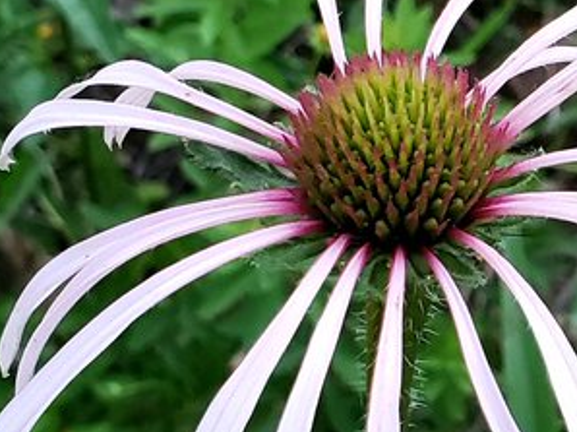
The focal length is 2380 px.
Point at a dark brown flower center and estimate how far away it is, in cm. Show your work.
Location: (395, 152)
Endpoints: (289, 163), (508, 136)
Size in pixels = sqrt((508 - 289)^2 + (163 - 136)^2) = 221 px
Physical size ≈ 2.7 cm
Depth = focal length * physical size / size in pixels = 2380 * 2.7 / 221 = 29.1 cm
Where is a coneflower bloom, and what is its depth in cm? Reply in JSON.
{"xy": [405, 225], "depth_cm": 28.7}
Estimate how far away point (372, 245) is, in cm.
28.7
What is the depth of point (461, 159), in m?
0.297
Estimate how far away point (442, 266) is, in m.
0.282
